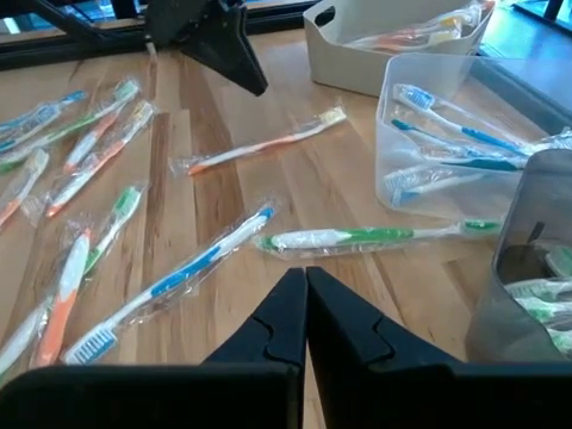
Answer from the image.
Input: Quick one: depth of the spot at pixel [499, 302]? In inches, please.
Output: 7.8 inches
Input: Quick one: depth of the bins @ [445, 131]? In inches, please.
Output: 14.2 inches
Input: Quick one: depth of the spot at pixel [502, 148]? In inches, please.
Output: 13.2 inches
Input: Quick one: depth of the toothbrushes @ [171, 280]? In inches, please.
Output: 11.1 inches
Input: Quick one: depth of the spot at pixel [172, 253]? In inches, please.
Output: 12.1 inches
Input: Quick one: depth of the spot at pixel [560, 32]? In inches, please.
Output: 105.2 inches
